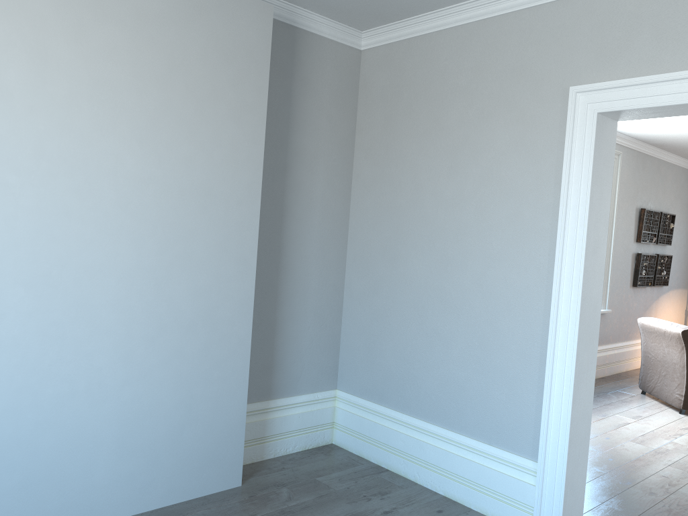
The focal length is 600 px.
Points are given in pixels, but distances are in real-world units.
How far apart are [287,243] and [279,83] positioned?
3.17 feet

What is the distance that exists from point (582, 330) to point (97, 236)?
228 cm

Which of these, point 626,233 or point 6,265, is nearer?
point 6,265

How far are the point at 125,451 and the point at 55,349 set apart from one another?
61cm

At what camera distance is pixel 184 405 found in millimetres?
2994

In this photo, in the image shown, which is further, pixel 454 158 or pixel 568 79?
pixel 454 158

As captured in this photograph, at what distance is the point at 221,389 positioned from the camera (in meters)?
3.13

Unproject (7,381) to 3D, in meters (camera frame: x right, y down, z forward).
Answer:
(-1.38, 0.52, 2.44)

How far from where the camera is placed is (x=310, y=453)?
3.81 metres

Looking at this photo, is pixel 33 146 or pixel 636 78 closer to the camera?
pixel 33 146

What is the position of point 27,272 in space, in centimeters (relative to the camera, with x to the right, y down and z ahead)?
(-131, 8, 246)

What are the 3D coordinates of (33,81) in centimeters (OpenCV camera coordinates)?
(-126, -70, 243)

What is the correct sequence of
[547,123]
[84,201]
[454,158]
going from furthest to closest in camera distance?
[454,158] → [547,123] → [84,201]

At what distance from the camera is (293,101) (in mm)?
3648

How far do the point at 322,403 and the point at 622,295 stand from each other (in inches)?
185

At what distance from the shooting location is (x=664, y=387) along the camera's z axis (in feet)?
18.6

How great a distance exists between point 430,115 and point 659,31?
4.21 feet

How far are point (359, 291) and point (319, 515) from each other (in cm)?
145

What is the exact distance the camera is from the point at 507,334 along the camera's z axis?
3.11 meters

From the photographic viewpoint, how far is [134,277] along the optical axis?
2.77 meters

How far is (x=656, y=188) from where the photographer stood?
7.54 metres

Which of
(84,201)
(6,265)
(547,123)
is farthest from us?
(547,123)

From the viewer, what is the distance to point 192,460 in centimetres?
305
